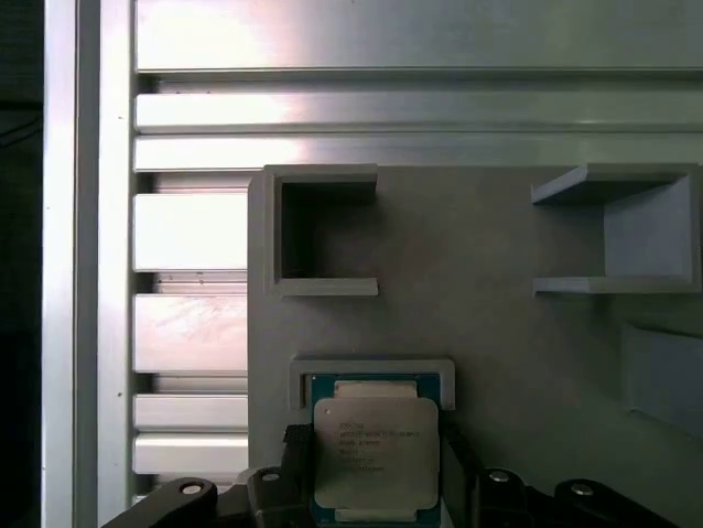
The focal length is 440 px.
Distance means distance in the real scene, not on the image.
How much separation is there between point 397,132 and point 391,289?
62 mm

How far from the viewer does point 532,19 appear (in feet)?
0.572

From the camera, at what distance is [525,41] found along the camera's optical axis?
6.85 inches

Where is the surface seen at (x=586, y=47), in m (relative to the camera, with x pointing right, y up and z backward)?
(0.094, 0.086, -0.174)

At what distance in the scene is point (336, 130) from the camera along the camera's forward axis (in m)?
0.174

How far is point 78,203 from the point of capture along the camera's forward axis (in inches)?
6.82

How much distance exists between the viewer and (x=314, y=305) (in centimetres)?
16.5

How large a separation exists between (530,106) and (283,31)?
0.338 ft

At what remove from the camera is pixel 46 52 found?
0.175 meters

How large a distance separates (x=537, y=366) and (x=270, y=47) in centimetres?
16.2

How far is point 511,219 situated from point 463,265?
2.5cm

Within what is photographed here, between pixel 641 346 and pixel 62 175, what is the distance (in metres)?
0.230

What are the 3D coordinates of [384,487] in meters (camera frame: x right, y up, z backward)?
(0.011, -0.075, -0.146)

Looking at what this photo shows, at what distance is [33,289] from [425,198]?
45.49 inches

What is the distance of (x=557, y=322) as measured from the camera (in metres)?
0.164

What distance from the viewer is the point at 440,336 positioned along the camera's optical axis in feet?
0.539

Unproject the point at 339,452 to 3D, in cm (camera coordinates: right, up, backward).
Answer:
(-0.4, -6.3, -14.6)

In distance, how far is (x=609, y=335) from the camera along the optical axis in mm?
164
